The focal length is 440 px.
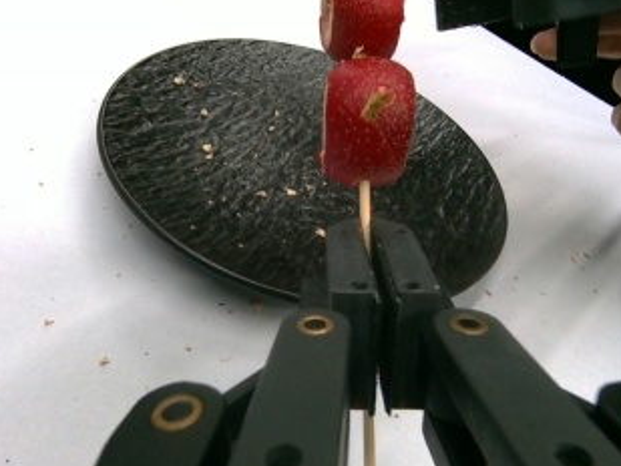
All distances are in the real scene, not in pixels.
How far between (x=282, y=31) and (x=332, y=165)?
0.977 ft

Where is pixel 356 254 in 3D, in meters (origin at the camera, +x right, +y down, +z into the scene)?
(0.010, 0.004, 0.092)

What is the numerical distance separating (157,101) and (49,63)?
0.268ft

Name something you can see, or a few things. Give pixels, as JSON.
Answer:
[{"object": "wooden skewer", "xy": [362, 207]}]

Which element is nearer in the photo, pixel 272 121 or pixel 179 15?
pixel 272 121

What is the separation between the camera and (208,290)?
0.568 ft

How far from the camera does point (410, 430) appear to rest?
6.07 inches

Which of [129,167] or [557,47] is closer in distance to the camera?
[129,167]

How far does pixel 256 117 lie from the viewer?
24.7 centimetres

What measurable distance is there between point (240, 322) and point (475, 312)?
0.364 ft

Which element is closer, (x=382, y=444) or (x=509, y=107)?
(x=382, y=444)

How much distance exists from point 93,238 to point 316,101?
15.7 cm

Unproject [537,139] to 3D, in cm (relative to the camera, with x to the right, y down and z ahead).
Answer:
(18.5, -7.6, 34.9)

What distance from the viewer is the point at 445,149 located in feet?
0.86

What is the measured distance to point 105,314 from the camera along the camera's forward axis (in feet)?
0.51

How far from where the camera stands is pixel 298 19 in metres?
0.39

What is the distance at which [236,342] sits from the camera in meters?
0.16

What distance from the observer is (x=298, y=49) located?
29.2 centimetres
